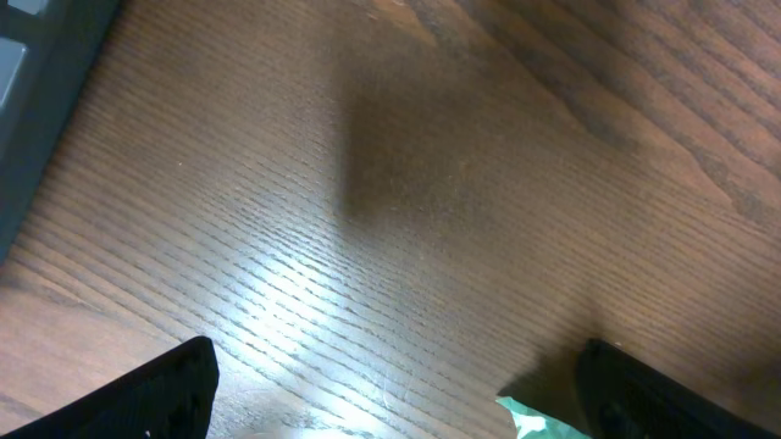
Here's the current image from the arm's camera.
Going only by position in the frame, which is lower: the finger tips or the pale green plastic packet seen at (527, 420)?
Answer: The pale green plastic packet seen at (527, 420).
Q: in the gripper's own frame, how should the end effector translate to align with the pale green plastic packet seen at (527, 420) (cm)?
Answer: Right by 6.8 cm, down by 10.6 cm.
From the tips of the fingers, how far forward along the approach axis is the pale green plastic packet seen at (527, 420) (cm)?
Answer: About 6.3 cm.
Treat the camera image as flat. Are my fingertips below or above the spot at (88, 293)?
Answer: Below.
